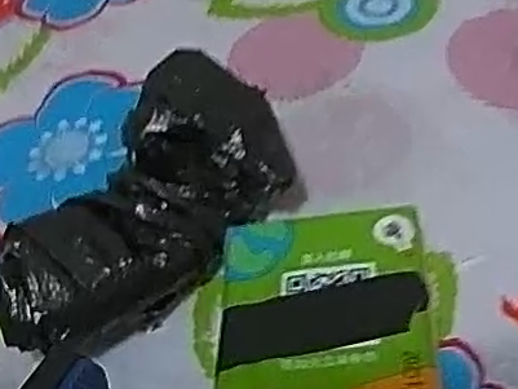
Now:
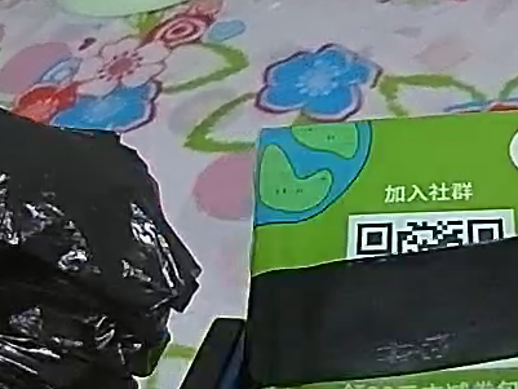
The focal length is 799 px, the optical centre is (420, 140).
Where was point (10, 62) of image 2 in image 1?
out of view
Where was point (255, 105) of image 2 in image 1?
out of view
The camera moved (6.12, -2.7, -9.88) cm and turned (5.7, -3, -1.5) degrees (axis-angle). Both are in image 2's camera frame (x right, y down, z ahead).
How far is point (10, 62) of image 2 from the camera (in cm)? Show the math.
In image 1: out of view, so can't triangulate
Depth by eye ≈ 54.8 cm
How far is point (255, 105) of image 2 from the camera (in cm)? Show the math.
In image 1: out of view, so can't triangulate
Depth by eye ≈ 47.5 cm
